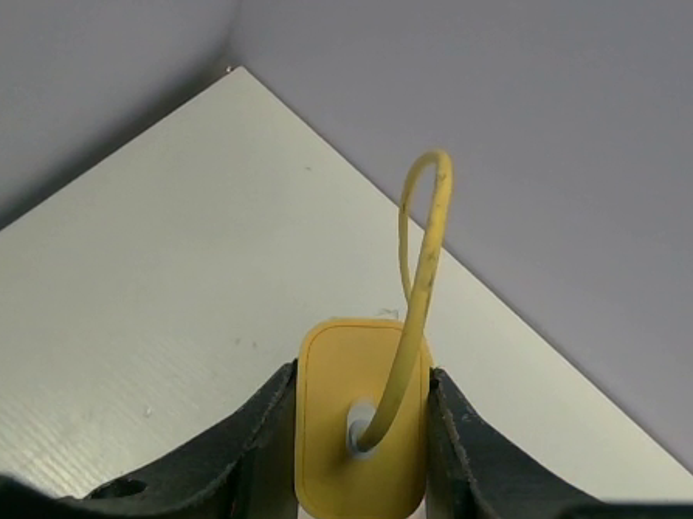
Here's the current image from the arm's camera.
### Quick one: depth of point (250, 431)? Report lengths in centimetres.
9.7cm

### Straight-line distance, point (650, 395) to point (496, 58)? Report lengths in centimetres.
34.0cm

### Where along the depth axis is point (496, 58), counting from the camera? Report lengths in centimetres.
42.0cm

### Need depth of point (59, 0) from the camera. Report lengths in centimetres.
34.5cm

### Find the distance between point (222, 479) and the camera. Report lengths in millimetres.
74mm

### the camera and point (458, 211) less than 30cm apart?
no

